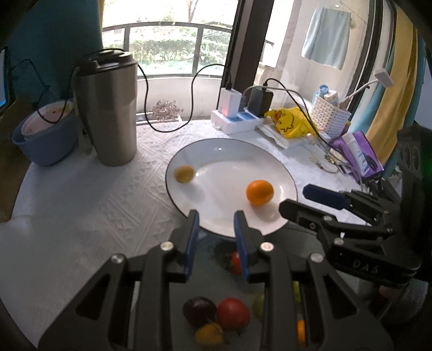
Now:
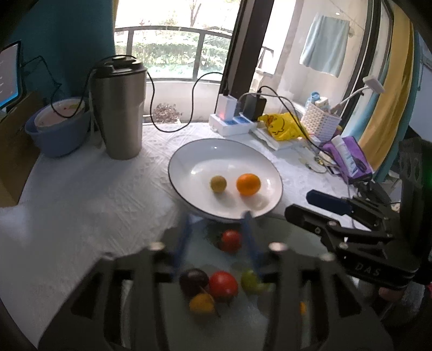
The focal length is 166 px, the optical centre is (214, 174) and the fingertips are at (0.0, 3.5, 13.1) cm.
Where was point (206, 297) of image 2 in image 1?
[214, 329]
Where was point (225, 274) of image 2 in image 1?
[235, 301]
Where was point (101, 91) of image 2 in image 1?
[86, 90]
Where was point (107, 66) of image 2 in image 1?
[91, 62]
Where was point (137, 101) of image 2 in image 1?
[128, 100]
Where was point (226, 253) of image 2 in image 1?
[235, 275]
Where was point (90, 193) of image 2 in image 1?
[81, 207]
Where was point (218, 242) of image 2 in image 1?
[226, 264]
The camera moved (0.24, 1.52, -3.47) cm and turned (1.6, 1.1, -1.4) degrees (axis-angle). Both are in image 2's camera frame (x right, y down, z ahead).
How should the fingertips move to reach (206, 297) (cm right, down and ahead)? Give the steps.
Same point in image 1: (214, 329)
Lens distortion: too large to triangulate
Depth: about 12.2 cm
Right of the camera: about -0.7 cm
Down from the camera: about 11.4 cm
Offset = (right, down, depth) - fingertips = (-0.7, 11.4, 12.2) - (0.0, 3.5, 13.1) = (-0.7, 7.9, -0.9) cm
Would closing now pinch that exact spot? no
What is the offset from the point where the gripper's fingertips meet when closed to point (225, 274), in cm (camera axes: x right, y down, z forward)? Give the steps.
Same point in image 1: (235, 301)
Lens distortion: too large to triangulate
Depth: about 14.1 cm
Right of the camera: about 1.1 cm
Down from the camera: about 9.9 cm
Offset = (right, down, depth) - fingertips = (1.1, 9.9, 14.1) - (0.0, 3.5, 13.1) = (1.1, 6.4, 1.0) cm
Would closing now pinch that exact spot? no
